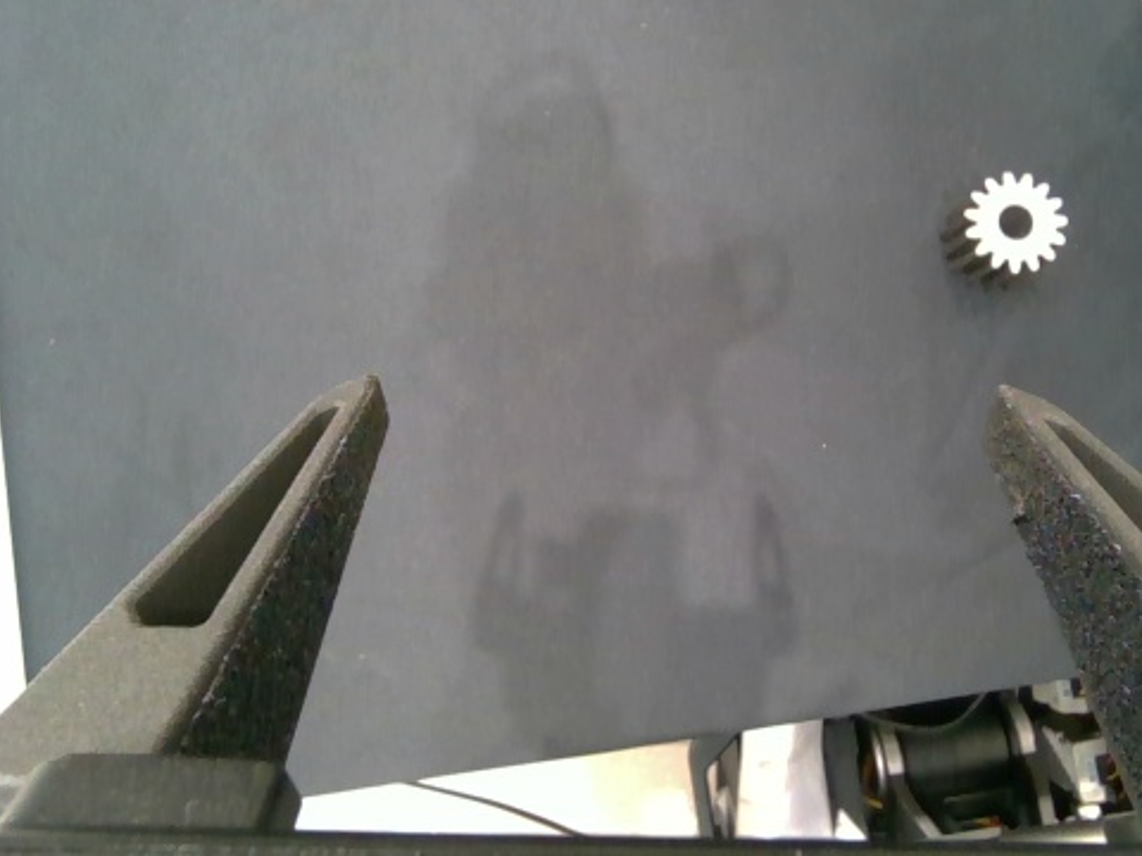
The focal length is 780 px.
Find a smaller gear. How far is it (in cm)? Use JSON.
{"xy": [1005, 234], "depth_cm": 33.2}
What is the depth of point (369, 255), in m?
0.340
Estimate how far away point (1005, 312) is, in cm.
34.3
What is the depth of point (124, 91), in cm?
34.3
